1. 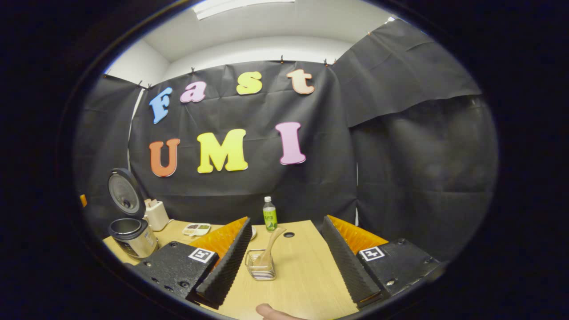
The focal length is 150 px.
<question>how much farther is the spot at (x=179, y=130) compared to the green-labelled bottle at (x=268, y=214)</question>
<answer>16.3 cm.</answer>
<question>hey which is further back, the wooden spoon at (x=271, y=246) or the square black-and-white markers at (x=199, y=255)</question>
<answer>The wooden spoon.</answer>
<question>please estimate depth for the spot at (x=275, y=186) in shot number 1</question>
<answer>87.2 cm.</answer>
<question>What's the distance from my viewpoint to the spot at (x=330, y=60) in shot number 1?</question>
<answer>96.0 cm.</answer>
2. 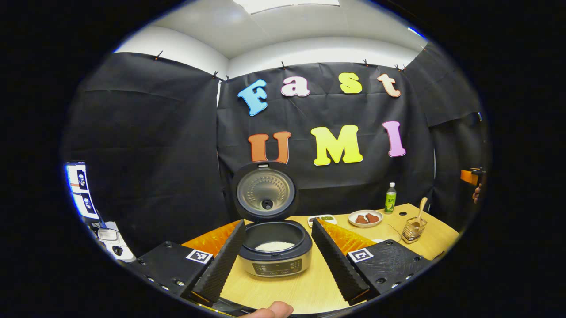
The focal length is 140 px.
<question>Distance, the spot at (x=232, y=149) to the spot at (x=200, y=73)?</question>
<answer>82.7 cm.</answer>
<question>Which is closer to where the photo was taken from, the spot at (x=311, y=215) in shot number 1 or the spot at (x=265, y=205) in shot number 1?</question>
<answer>The spot at (x=265, y=205) in shot number 1.</answer>
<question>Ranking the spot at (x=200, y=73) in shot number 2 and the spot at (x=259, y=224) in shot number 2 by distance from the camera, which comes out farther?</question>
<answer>The spot at (x=200, y=73) in shot number 2.</answer>
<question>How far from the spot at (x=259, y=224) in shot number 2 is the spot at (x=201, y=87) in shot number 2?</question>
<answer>116.8 cm.</answer>
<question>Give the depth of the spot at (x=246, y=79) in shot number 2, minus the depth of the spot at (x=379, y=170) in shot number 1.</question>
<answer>33.5 cm.</answer>
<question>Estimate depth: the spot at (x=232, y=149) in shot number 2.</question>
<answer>100.7 cm.</answer>
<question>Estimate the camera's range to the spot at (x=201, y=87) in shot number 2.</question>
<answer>84.2 cm.</answer>
